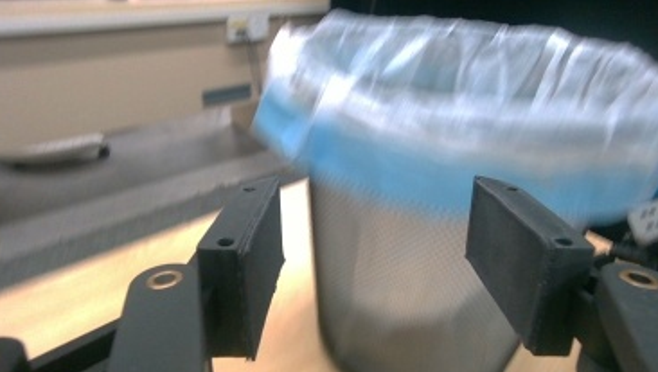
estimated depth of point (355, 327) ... 30.7 cm
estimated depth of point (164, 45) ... 136.8 cm
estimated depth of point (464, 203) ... 17.6 cm
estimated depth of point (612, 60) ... 26.4 cm
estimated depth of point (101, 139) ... 184.8 cm
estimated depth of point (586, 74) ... 27.7 cm
